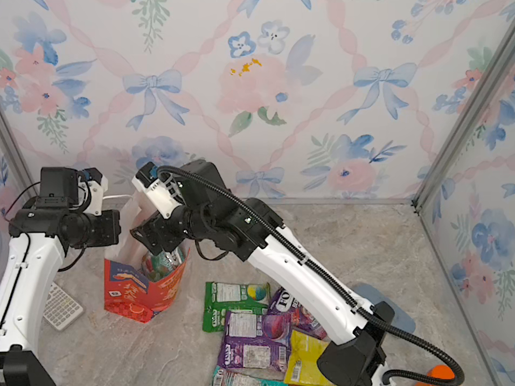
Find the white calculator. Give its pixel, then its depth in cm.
(61, 309), 98.0 cm
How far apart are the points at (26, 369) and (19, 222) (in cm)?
23.2
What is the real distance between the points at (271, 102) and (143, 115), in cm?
33.4
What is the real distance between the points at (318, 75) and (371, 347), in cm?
70.0
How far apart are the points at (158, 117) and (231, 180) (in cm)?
29.2
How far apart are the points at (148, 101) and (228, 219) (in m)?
0.58
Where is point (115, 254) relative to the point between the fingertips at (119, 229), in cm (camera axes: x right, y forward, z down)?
-0.4, -2.2, 5.2
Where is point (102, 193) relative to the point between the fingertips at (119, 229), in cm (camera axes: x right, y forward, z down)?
-1.3, -8.5, -6.6
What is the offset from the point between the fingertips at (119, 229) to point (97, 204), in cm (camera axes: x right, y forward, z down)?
-1.8, -10.1, -4.2
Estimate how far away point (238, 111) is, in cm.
104.2
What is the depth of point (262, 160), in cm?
116.3
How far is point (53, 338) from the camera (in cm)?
94.9
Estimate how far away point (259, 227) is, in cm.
56.7
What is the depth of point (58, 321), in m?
0.96
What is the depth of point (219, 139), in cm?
110.6
